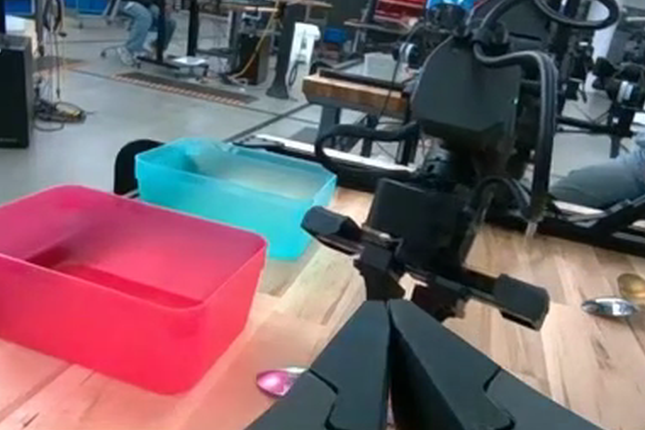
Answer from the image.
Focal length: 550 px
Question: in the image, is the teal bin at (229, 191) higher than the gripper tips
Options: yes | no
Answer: yes

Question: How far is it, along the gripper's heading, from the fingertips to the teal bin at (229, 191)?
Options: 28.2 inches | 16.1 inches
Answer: 16.1 inches

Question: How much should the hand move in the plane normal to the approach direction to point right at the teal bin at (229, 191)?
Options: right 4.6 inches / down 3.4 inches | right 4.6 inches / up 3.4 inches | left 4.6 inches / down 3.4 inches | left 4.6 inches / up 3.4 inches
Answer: left 4.6 inches / down 3.4 inches

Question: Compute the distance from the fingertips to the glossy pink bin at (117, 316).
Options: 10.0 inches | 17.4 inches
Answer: 10.0 inches

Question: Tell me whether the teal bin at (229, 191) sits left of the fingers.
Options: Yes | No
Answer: Yes

